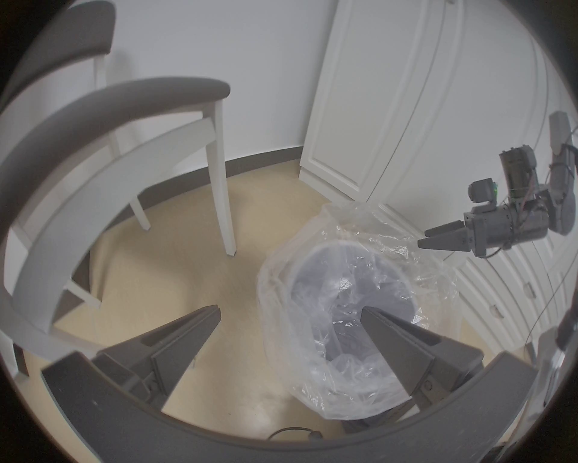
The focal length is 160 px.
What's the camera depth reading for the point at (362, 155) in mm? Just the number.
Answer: 530
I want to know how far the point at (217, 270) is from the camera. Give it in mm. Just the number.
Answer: 437
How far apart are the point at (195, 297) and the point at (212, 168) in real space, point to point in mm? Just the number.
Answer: 336
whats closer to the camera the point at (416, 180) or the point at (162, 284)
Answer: point at (162, 284)
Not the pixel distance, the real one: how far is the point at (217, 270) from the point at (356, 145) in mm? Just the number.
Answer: 667
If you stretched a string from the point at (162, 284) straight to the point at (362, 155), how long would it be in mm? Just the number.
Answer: 815
